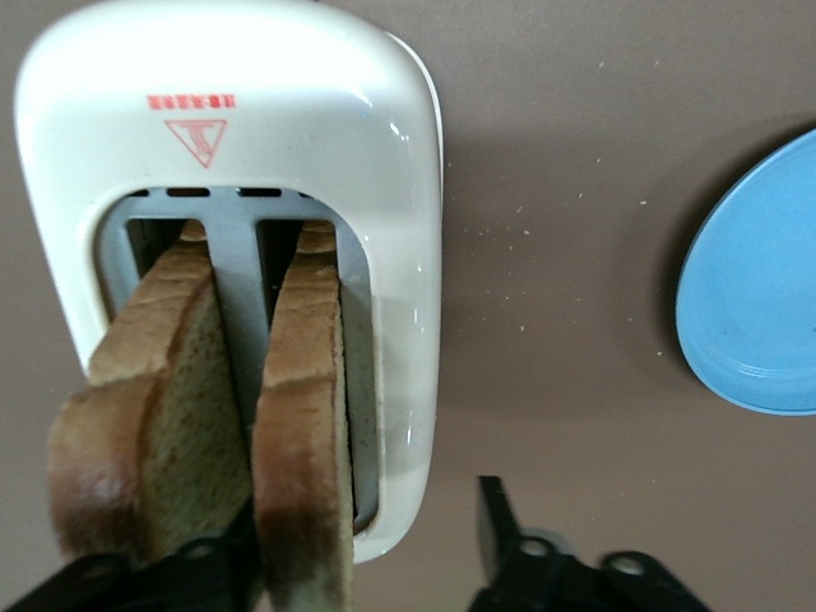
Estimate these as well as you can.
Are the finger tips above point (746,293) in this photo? No.
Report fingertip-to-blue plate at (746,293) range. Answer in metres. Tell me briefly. Around 0.283 meters to the blue plate.
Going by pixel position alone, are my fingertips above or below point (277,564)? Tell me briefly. In the picture, the fingertips are above point (277,564).
